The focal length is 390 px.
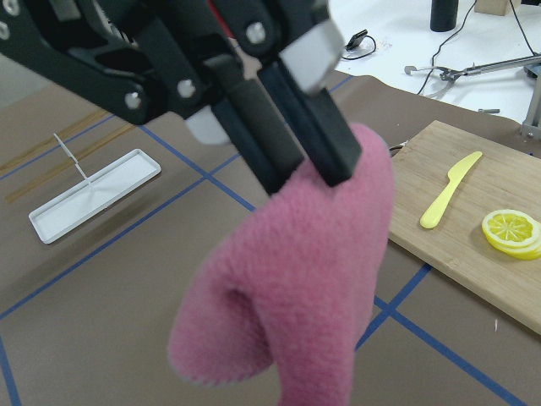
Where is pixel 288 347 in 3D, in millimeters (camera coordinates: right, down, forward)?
(6, 47, 127)

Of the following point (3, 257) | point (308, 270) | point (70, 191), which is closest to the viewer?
point (308, 270)

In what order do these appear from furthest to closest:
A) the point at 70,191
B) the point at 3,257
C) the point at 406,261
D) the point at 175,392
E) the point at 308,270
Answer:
the point at 70,191, the point at 3,257, the point at 406,261, the point at 175,392, the point at 308,270

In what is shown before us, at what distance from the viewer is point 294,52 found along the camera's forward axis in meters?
0.119

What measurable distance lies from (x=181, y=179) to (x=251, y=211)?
0.576 ft

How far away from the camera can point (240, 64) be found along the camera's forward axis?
0.138m

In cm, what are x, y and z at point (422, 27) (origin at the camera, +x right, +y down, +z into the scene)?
(45.2, -52.3, 117.1)

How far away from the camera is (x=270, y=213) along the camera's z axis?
0.130 metres

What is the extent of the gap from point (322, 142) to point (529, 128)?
604 millimetres

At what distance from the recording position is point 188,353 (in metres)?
0.154

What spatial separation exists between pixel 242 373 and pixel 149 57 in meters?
0.123

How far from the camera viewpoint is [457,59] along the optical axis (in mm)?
1009

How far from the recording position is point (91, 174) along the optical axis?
0.799 metres

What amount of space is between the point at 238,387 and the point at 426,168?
15.73 inches

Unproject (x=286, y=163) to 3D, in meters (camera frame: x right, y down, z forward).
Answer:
(0.006, -0.014, 0.143)

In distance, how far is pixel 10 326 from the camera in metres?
0.563

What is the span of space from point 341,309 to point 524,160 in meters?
0.551

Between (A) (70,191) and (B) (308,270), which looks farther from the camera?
(A) (70,191)

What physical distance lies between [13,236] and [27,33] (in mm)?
710

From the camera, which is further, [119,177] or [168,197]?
[119,177]

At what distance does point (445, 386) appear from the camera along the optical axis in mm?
389

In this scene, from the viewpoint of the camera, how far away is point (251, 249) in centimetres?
12.5
